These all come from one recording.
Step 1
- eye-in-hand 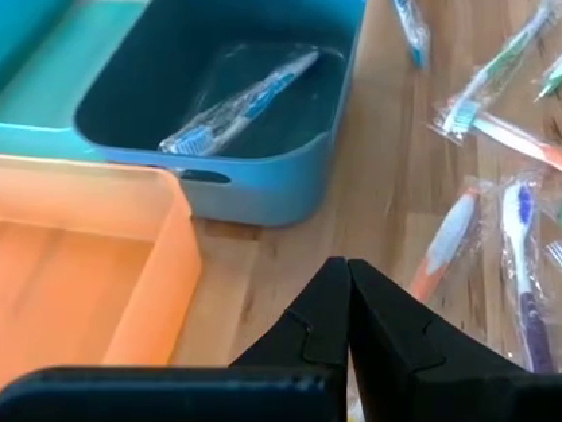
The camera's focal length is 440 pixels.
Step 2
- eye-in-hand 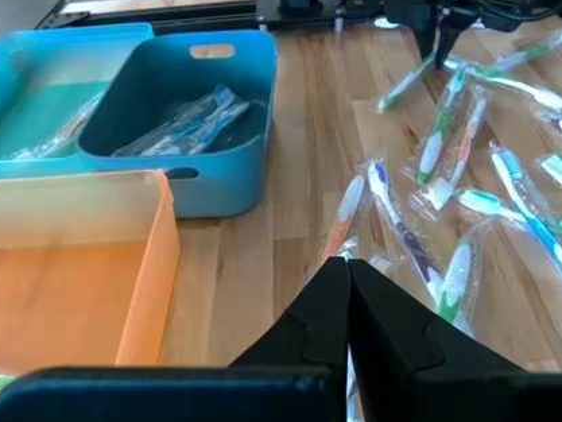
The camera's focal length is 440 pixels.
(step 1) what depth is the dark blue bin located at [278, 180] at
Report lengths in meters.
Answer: approx. 0.220 m
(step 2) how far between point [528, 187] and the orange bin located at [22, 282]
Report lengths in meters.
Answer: approx. 0.415 m
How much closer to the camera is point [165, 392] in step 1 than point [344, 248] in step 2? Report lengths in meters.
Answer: 0.300 m
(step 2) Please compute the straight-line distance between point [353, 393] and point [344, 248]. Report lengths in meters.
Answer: approx. 0.116 m
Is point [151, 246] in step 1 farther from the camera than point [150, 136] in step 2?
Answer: no
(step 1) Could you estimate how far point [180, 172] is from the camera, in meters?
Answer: approx. 0.228 m
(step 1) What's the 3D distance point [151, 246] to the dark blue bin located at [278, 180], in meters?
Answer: approx. 0.109 m
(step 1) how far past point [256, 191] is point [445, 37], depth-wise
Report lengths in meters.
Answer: approx. 0.125 m
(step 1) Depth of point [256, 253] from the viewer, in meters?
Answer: approx. 0.269 m
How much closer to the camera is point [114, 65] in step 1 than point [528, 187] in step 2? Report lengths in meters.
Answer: 0.083 m
